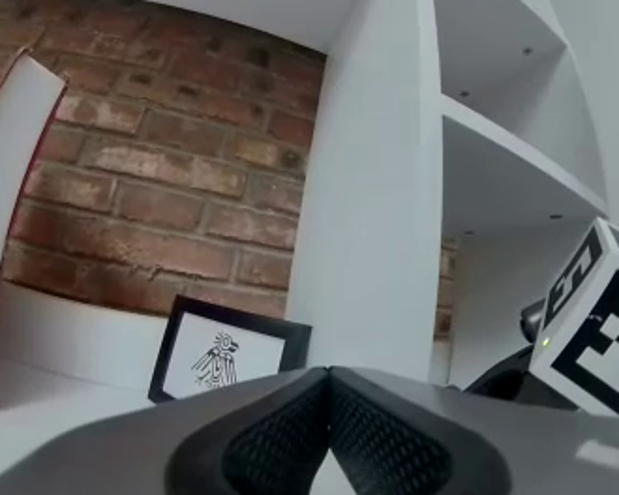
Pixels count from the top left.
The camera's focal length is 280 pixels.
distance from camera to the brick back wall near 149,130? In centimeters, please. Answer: About 36.7 centimetres.
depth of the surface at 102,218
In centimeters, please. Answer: About 33.9 centimetres.
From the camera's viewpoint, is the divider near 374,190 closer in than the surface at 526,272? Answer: Yes.
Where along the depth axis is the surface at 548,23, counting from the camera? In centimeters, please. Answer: About 22.6 centimetres.
